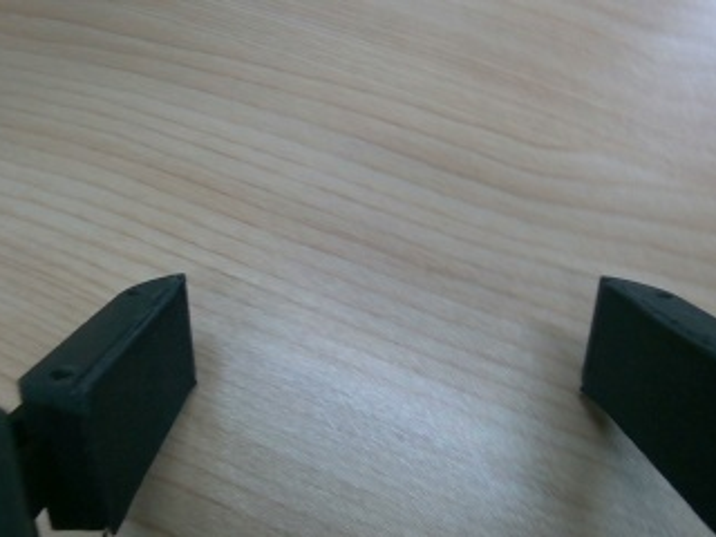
- farther of the spot at (410, 488) and the spot at (278, 191): the spot at (278, 191)
- the spot at (441, 25) camera distance: 16 centimetres
- depth reading for the spot at (151, 316): 7 centimetres
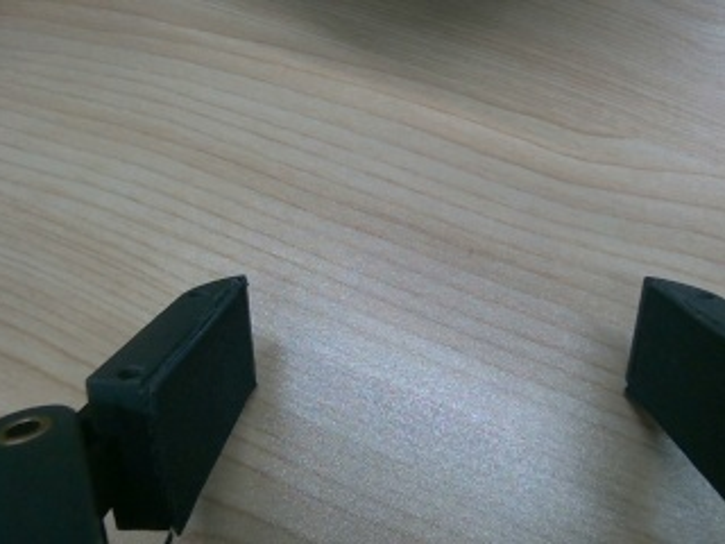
- farther of the spot at (583, 470) and the spot at (608, 62): the spot at (608, 62)
- the spot at (279, 465) camera distance: 10 centimetres
- depth reading for the spot at (173, 87): 15 centimetres
